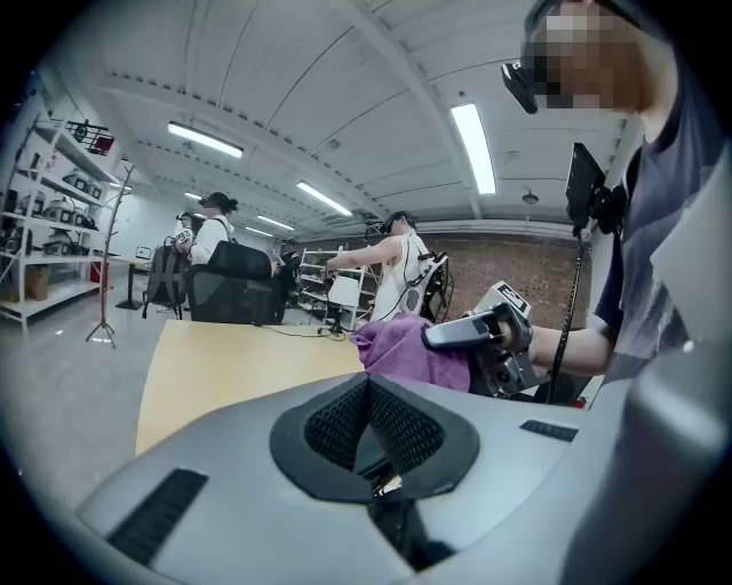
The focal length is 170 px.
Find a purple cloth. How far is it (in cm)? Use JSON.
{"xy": [390, 346], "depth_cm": 18.6}
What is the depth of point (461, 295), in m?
2.88
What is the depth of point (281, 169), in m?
2.65
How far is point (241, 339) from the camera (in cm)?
60.2
